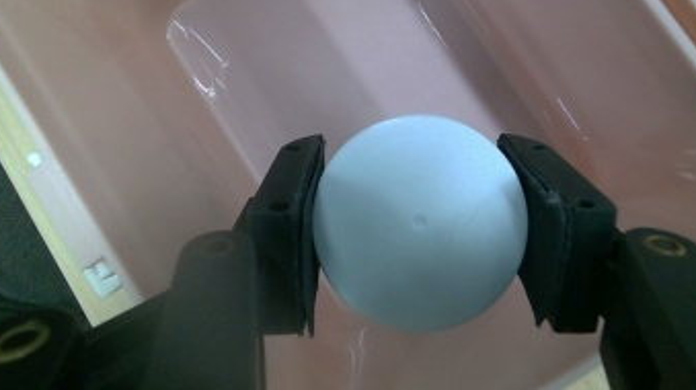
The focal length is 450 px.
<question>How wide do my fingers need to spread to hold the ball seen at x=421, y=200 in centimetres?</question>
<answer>roughly 4 cm</answer>
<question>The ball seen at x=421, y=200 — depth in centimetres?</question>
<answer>8 cm.</answer>
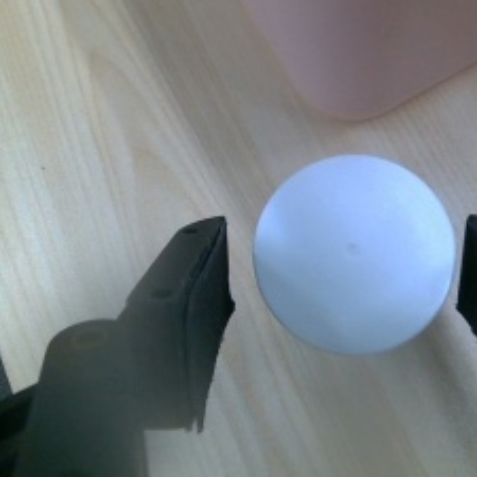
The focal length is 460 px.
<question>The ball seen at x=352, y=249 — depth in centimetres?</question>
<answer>9 cm.</answer>
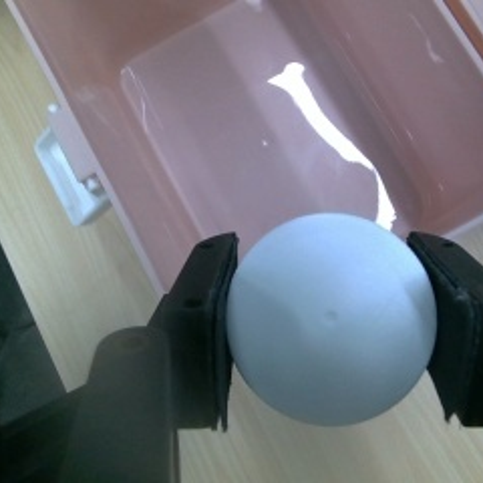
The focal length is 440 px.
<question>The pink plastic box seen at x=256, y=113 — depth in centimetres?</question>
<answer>31 cm.</answer>
